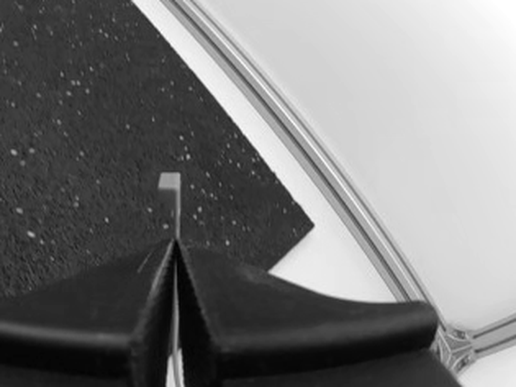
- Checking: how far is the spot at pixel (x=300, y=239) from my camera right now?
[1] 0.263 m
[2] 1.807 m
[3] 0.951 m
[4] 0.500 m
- [4]
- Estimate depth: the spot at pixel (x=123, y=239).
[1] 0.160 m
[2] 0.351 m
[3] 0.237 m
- [2]
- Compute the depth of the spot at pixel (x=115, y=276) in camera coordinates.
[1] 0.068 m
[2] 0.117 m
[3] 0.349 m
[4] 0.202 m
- [1]
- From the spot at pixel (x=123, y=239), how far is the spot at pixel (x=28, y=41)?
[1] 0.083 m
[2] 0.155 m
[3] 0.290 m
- [3]
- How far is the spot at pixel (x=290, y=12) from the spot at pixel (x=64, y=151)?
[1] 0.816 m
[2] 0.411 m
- [2]
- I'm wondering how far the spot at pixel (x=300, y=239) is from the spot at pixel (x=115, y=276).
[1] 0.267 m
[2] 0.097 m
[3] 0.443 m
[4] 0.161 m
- [3]
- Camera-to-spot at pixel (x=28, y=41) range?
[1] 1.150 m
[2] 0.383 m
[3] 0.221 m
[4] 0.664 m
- [2]
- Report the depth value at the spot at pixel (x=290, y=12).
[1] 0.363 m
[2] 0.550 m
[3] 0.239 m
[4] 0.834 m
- [2]
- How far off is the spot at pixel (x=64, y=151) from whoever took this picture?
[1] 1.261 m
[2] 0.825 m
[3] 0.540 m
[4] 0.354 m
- [4]
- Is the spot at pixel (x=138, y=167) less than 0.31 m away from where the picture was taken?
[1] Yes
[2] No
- [2]
